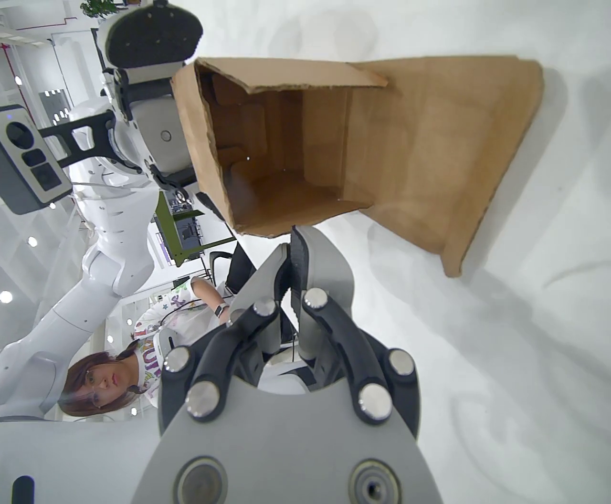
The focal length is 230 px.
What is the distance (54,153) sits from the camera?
0.174 meters

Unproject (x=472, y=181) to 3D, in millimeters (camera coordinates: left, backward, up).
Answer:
(-71, -88, 24)

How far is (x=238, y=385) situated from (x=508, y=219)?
0.360 feet

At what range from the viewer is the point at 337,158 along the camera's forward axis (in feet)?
0.496

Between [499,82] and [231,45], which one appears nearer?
[499,82]

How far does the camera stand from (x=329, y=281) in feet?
0.294

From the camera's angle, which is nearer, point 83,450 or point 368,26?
point 368,26

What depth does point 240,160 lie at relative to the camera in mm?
166

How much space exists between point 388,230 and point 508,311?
6.9cm

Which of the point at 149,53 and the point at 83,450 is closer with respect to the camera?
the point at 149,53

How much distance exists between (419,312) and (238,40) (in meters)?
0.296

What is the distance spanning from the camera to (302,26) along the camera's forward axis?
0.141 meters

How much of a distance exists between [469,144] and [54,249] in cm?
745.7

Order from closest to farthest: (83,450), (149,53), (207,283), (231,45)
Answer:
(149,53) < (231,45) < (83,450) < (207,283)

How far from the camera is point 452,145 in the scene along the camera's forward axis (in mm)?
90

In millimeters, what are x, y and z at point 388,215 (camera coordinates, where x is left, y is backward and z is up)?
(-53, -131, 15)

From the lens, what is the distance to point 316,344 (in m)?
0.082

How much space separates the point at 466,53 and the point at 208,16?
335 millimetres

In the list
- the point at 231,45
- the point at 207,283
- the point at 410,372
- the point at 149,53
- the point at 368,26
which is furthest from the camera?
the point at 207,283

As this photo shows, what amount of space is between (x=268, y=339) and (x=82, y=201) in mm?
369

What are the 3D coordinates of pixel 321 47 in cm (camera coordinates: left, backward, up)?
(-1.4, -13.4, 11.9)

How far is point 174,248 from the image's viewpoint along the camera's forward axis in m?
1.008

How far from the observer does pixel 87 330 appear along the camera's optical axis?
0.425 m
